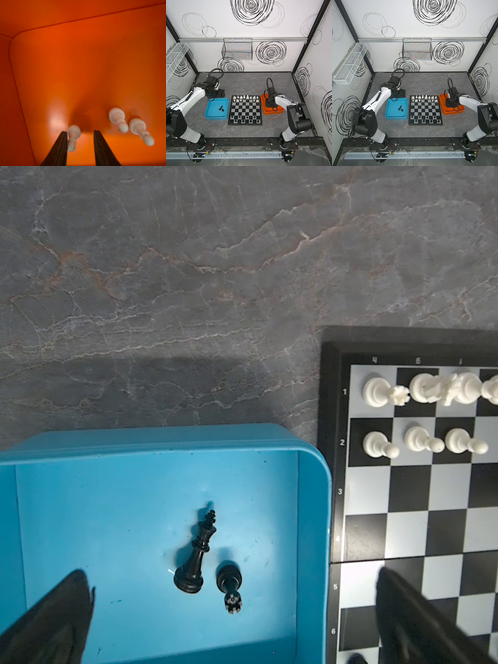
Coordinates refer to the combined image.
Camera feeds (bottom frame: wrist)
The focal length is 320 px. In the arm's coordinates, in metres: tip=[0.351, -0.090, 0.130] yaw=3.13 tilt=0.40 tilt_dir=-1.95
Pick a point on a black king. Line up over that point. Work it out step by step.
Black king: pixel (199, 557)
Where the gripper would land: (204, 466)
Offset right in the picture: about -0.005 m
Offset up in the picture: about -0.054 m
Picture right, in the arm's axes = (cos(yaw), sin(yaw)) = (cos(3.13), sin(3.13)) = (-1.000, 0.012)
Picture up, in the arm's axes = (-sin(yaw), cos(yaw)) = (-0.012, -1.000)
Move = offset right * picture right + offset up * picture up = -0.005 * (-1.000, 0.012) + (-0.054) * (-0.012, -1.000) = (0.006, 0.054) m
New position = tip + move = (0.351, -0.090) + (0.006, 0.054) = (0.357, -0.036) m
Length of the move = sqrt(0.006^2 + 0.054^2) = 0.054 m
Already lined up (within 0.02 m)? 0.054 >= 0.02, so no
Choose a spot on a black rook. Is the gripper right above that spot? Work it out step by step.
Black rook: pixel (229, 584)
Where the gripper would land: (204, 466)
Offset right in the picture: about 0.016 m
Offset up in the picture: about -0.074 m
Picture right, in the arm's axes = (cos(yaw), sin(yaw)) = (cos(3.13), sin(3.13)) = (-1.000, 0.012)
Picture up, in the arm's axes = (-sin(yaw), cos(yaw)) = (-0.012, -1.000)
Move = offset right * picture right + offset up * picture up = 0.016 * (-1.000, 0.012) + (-0.074) * (-0.012, -1.000) = (-0.015, 0.074) m
New position = tip + move = (0.351, -0.090) + (-0.015, 0.074) = (0.336, -0.016) m
Length of the move = sqrt((-0.015)^2 + 0.074^2) = 0.076 m
Lined up (within 0.02 m)? 0.076 >= 0.02, so no
